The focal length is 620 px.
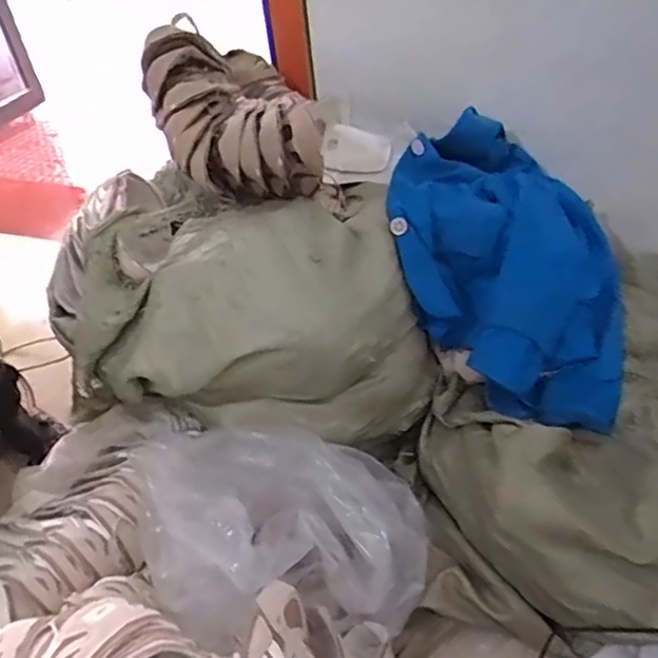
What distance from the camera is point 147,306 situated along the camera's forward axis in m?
0.991

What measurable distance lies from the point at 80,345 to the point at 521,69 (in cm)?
88.5

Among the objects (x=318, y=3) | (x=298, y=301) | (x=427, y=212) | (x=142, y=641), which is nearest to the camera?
(x=142, y=641)

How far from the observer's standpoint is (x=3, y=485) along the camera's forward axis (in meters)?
1.276

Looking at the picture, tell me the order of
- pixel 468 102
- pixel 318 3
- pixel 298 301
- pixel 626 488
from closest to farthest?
pixel 298 301, pixel 626 488, pixel 468 102, pixel 318 3

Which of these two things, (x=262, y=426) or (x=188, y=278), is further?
(x=262, y=426)

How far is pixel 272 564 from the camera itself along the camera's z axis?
83.5 centimetres

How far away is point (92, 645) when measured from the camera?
62.1 centimetres

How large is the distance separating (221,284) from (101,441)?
21.43 inches

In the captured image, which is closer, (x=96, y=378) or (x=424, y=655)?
(x=424, y=655)

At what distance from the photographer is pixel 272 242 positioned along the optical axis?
3.052 feet

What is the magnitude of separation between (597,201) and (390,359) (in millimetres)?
681

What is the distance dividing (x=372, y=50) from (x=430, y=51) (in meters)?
0.190

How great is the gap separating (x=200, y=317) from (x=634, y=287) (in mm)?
833

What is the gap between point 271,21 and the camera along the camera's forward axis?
131.5 centimetres

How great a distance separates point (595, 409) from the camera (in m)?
1.034

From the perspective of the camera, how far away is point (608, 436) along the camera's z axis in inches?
40.68

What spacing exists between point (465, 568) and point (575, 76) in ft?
2.522

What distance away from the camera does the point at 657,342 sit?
1076mm

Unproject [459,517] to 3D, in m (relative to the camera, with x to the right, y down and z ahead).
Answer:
(0.215, 0.310, 1.021)

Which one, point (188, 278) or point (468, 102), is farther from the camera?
point (468, 102)

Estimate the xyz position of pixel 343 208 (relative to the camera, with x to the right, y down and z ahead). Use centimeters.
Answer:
(2.4, -20.3, 104.4)

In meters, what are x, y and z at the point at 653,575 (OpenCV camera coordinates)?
(0.438, 0.333, 0.838)
